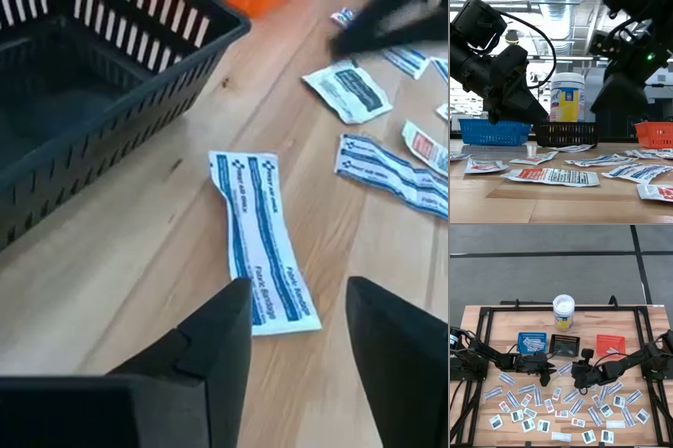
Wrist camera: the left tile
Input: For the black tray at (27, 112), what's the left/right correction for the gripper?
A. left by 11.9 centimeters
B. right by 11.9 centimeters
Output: A
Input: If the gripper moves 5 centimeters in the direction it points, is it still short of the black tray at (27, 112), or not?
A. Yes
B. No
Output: A
